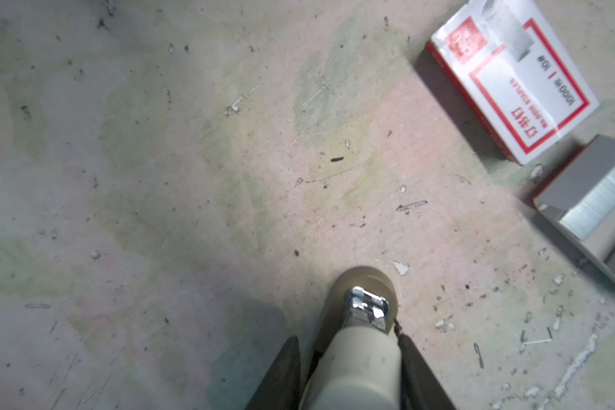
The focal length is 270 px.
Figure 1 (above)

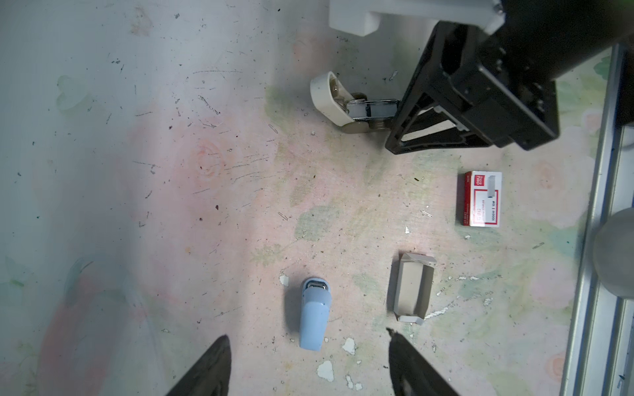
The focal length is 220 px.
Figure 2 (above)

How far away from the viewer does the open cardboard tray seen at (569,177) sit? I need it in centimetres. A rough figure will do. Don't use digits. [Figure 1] ten centimetres
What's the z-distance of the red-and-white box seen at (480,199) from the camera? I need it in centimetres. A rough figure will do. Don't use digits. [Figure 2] twenty-two centimetres
